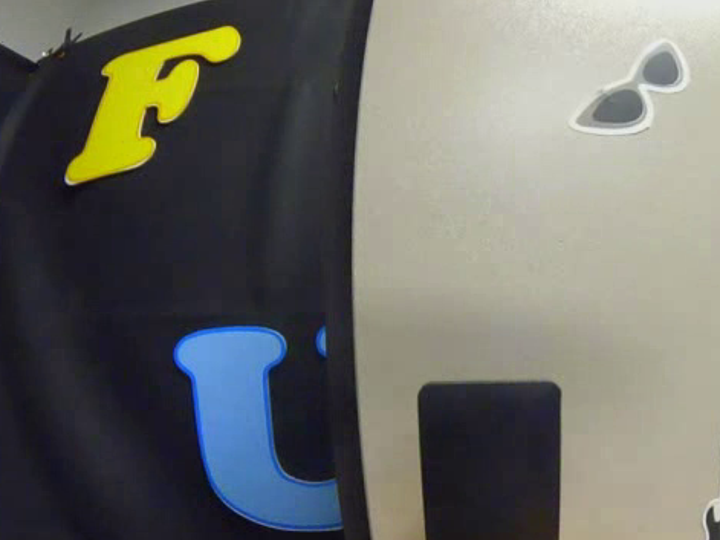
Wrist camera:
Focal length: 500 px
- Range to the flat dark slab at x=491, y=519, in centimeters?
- 9.2cm
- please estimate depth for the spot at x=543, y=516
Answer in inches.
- 3.5in
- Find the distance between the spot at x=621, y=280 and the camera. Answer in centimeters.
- 12.7cm
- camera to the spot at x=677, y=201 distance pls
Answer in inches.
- 5.0in
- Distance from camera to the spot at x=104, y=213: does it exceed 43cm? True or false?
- true
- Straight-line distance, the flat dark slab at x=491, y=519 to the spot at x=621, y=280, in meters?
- 0.083m
